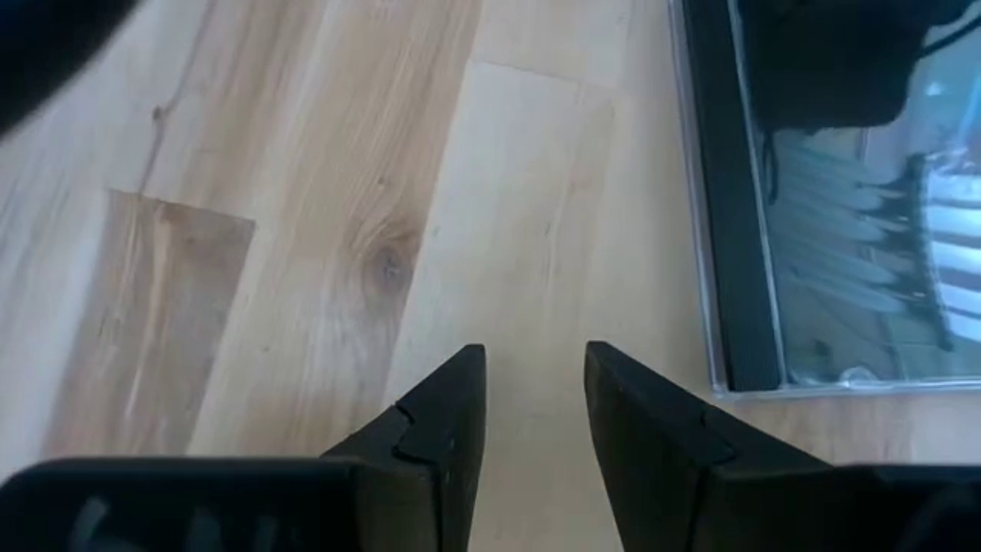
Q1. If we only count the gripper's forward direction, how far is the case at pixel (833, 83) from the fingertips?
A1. About 5.6 centimeters.

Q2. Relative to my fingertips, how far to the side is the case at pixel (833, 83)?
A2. 8.7 centimeters right.

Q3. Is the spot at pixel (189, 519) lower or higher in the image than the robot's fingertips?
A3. Lower.

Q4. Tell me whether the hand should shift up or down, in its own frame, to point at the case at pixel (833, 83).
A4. Up.

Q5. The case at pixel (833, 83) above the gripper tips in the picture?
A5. Yes.

